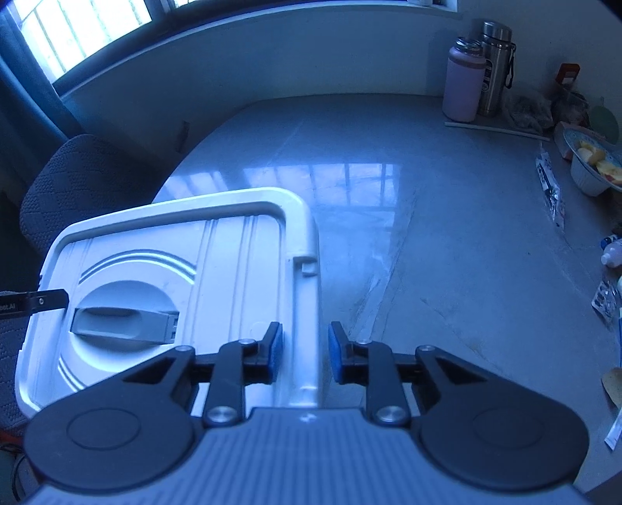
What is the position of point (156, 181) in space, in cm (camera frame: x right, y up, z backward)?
(-50.6, 25.3, -85.3)

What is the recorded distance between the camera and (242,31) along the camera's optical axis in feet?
1.678

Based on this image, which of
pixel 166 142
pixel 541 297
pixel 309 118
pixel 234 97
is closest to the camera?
pixel 541 297

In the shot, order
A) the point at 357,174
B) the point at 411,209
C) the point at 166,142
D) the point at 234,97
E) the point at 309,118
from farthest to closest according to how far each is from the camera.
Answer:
the point at 166,142 > the point at 234,97 > the point at 309,118 > the point at 357,174 > the point at 411,209

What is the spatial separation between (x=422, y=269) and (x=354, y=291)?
3.78 inches

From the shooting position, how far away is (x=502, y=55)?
393 millimetres

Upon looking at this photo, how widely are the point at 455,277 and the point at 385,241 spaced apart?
0.111m

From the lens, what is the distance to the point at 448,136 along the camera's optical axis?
504 mm

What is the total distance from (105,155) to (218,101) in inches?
15.44

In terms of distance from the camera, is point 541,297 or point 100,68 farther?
point 100,68

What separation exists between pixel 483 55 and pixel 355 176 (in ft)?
1.267

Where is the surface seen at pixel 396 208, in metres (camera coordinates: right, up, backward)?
(0.135, 0.075, -0.425)

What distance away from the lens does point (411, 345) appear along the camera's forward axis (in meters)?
0.315

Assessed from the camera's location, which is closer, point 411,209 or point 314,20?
point 411,209

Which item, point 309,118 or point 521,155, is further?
point 309,118

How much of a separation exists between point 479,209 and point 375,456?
0.457 m

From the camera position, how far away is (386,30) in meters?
0.477

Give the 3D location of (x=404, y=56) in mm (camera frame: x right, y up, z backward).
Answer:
(222, 464, -524)

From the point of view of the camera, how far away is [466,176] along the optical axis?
1.444ft

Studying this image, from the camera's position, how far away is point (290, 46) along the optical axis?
54.3 cm

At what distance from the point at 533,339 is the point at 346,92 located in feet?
2.162

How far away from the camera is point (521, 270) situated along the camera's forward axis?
0.335 meters

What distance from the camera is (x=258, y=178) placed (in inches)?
20.08
